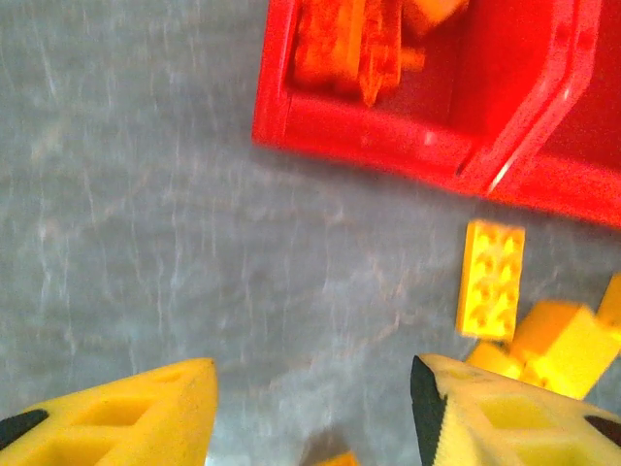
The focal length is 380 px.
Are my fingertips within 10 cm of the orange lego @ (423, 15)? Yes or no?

No

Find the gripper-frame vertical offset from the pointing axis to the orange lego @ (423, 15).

The up/down move of the end effector in its own frame that lines it up with the orange lego @ (423, 15) is 8.8 cm up.

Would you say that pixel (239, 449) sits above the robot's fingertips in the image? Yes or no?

No.

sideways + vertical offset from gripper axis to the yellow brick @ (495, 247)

You'd move 10.5 cm to the right and 2.9 cm down.

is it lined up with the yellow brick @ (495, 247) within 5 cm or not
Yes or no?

No

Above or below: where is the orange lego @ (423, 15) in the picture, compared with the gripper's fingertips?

The orange lego @ (423, 15) appears above the gripper's fingertips in the picture.

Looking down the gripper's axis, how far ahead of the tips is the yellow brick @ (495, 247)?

Around 12.5 cm to go.

